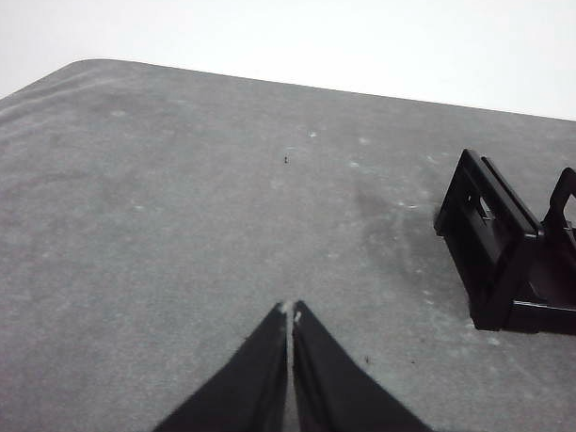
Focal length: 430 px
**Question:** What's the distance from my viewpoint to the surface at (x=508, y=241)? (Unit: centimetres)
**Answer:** Roughly 26.7 cm from the viewpoint.

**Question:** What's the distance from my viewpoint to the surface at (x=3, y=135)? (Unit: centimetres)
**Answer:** Roughly 45.1 cm from the viewpoint.

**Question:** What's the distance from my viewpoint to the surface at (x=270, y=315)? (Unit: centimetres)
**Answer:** Roughly 11.6 cm from the viewpoint.

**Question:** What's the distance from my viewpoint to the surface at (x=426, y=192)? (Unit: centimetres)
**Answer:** Roughly 44.7 cm from the viewpoint.

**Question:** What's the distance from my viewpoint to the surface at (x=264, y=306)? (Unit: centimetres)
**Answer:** Roughly 28.5 cm from the viewpoint.

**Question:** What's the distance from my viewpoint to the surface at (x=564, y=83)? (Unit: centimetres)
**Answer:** Roughly 68.5 cm from the viewpoint.

